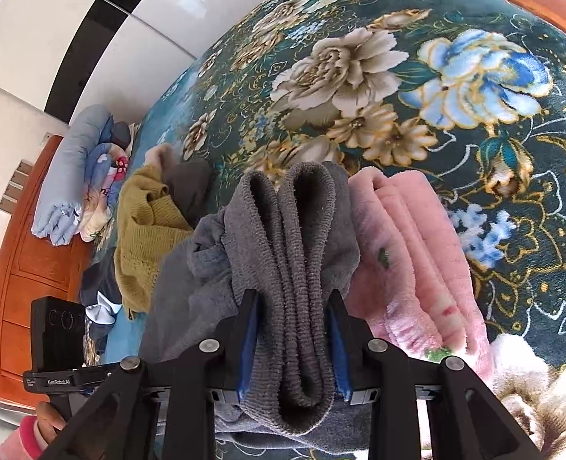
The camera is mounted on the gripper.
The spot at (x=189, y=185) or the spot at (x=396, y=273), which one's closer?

spot at (x=396, y=273)

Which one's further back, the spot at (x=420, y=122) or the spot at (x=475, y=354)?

spot at (x=420, y=122)

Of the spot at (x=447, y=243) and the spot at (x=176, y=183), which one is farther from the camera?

spot at (x=176, y=183)

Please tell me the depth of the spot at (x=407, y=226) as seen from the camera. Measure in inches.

6.3

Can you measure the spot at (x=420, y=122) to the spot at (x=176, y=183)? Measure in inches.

16.4

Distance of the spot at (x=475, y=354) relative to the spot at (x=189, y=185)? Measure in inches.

18.9

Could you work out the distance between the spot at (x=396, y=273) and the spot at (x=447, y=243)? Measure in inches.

2.4

